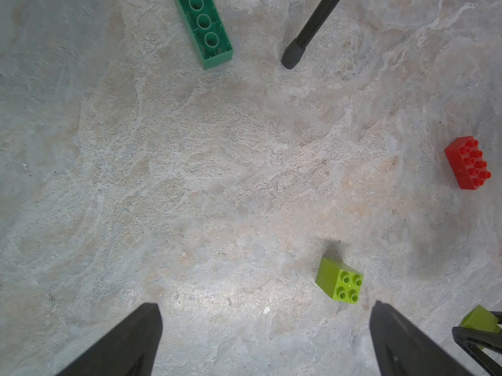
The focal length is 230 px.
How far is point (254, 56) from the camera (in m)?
0.237
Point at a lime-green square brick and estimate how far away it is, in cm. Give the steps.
Location: (338, 280)
Opposite edges: (317, 275), (360, 286)
Apparent size = sqrt((360 - 317)^2 + (286 - 275)^2) = 44 px
Actual size ≈ 4.7 cm
Distance from the camera = focal length * actual size / apparent size = 230 * 4.7 / 44 = 24.6 cm
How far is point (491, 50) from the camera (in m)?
0.320
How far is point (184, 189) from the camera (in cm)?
22.7
